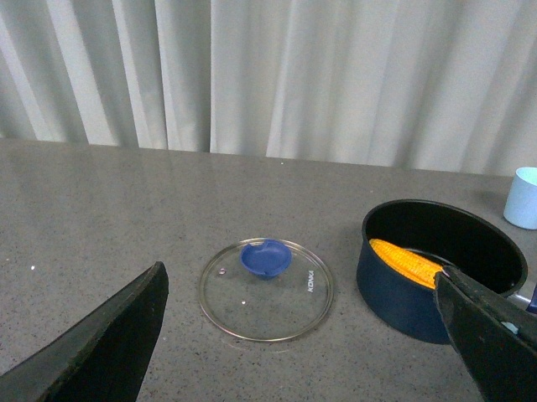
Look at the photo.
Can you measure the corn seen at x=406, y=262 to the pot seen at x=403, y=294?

approx. 3.7 centimetres

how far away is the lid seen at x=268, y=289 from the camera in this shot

approx. 42.3 centimetres

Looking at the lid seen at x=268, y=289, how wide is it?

approx. 17.0 centimetres

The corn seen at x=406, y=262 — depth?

approx. 36.1 centimetres

